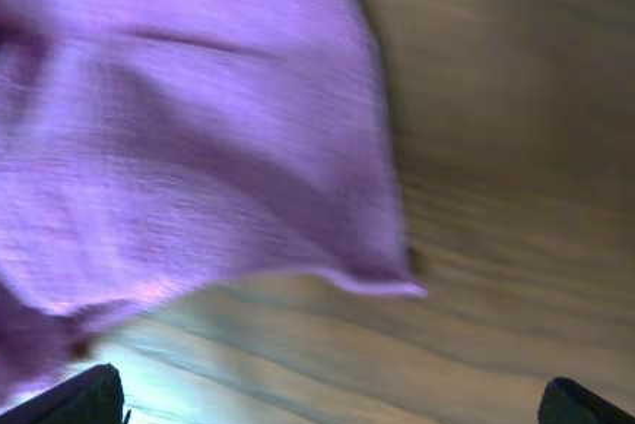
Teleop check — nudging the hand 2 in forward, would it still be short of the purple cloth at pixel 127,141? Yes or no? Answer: yes
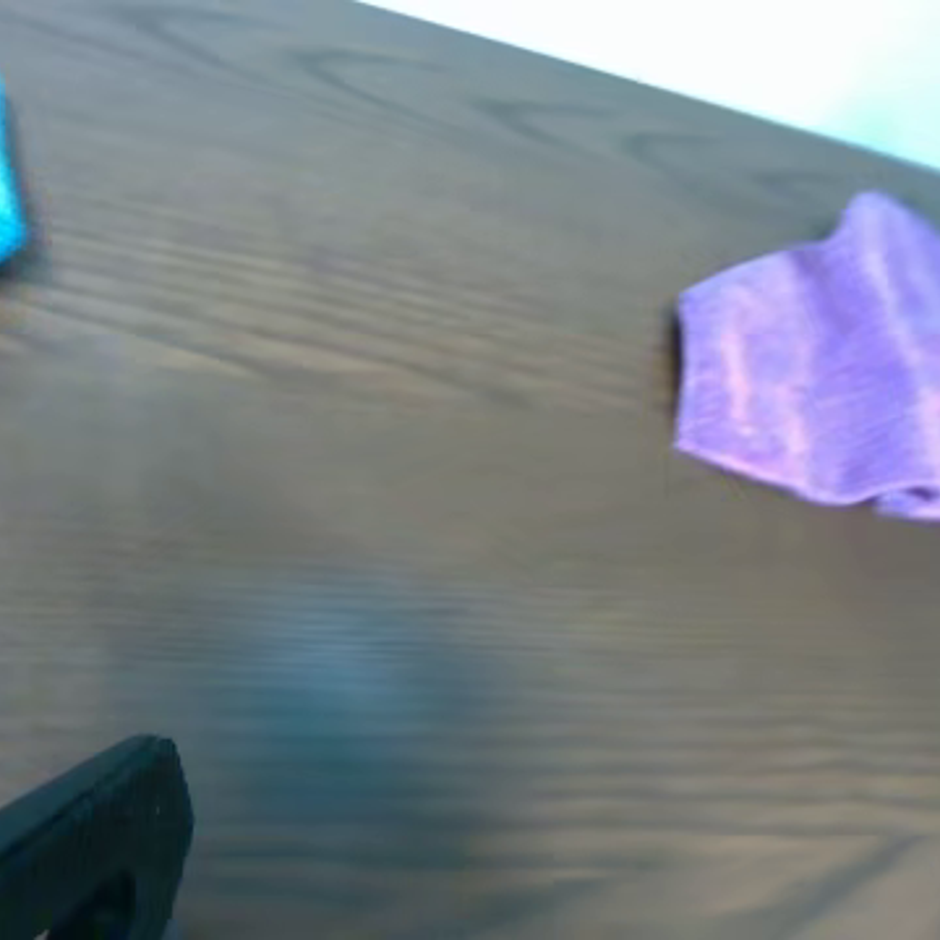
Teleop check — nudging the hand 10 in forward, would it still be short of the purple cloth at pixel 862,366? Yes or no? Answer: yes
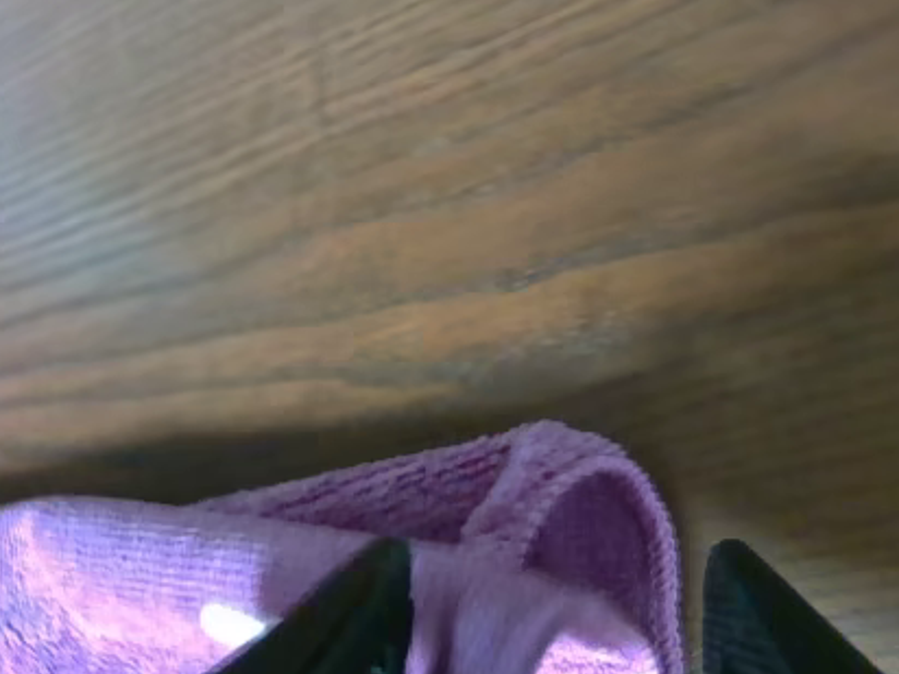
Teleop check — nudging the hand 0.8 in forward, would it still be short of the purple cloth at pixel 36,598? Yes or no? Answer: yes
